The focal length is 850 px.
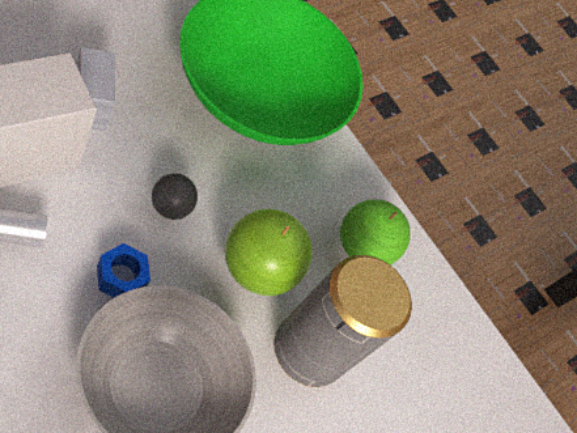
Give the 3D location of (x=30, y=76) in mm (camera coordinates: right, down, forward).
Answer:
(-199, -108, 647)

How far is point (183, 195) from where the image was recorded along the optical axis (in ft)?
2.328

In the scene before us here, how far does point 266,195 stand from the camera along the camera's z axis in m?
0.789

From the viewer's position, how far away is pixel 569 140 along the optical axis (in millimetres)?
2432

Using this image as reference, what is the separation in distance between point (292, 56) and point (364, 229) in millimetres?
221

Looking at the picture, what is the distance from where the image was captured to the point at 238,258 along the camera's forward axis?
2.264 ft

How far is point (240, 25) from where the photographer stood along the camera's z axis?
2.808 ft

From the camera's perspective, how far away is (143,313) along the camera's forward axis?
662mm

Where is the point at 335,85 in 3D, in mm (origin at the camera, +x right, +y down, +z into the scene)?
(46, -129, 854)

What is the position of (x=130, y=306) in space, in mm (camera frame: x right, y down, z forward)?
(-122, 70, 652)

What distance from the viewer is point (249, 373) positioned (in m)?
0.653

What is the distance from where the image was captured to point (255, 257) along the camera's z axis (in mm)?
683

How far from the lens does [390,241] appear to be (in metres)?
0.749
